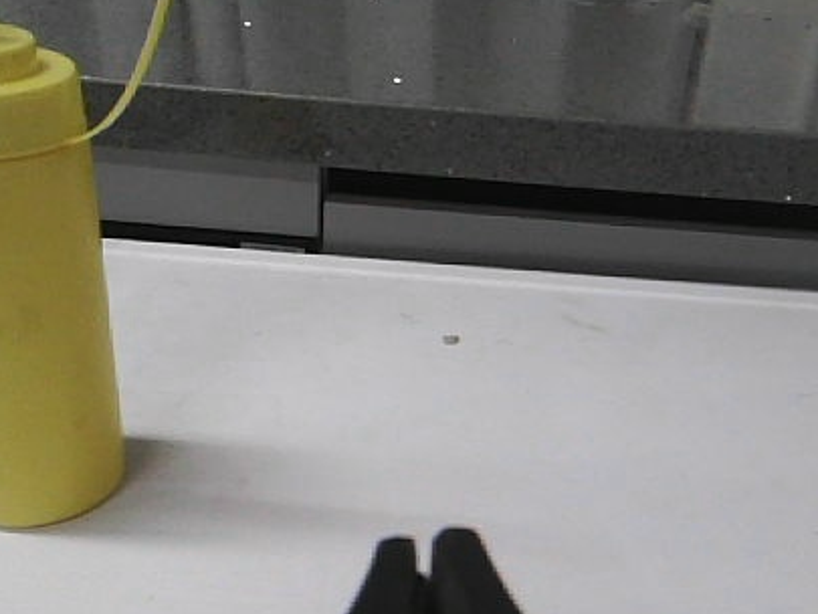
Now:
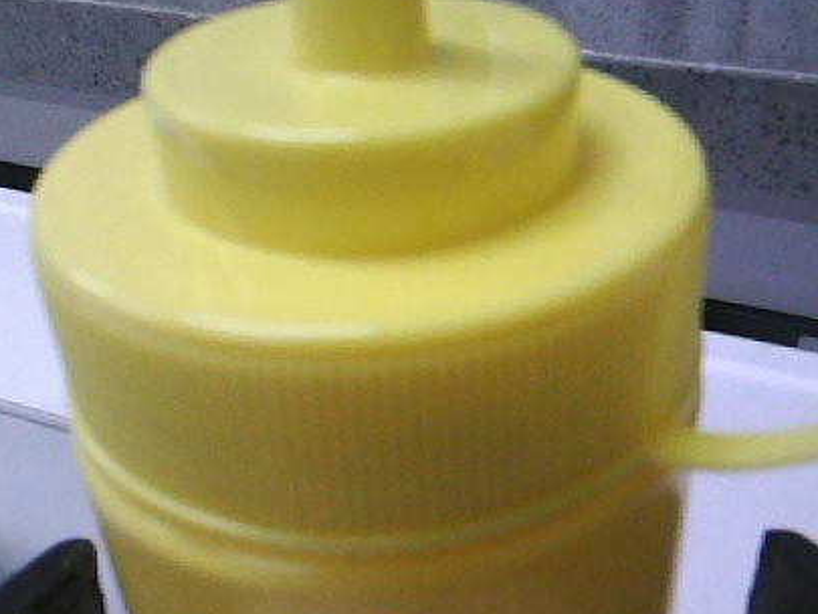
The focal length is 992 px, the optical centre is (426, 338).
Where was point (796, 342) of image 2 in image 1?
[239, 245]
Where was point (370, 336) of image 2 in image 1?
out of view
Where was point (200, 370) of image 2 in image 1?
out of view
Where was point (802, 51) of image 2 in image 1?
[210, 77]
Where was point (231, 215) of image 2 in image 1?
out of view
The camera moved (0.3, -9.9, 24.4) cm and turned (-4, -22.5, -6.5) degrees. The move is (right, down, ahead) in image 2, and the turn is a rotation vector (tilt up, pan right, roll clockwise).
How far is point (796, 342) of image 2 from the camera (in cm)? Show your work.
Match in image 1: (239, 245)
Lens distortion: small
Corrected for the turn = (239, 245) rotated by (4, 22.5, 6.5) degrees = (649, 175)
Parallax in y = 175 − 342 = -167 px
Pixels from centre = 175 − 338 = -163 px
Depth = (focal length × move down − pixels from centre × move ahead) / parallax = (992 × (-9.9) − (-163) × 24.4) / (-167) = (-9820.8 − (-3977.2)) / (-167) = -5843.6 / (-167) = 35.0 cm
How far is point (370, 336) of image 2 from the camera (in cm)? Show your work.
Match in image 1: out of view, so can't triangulate
Estimated depth ≈ 6.8 cm
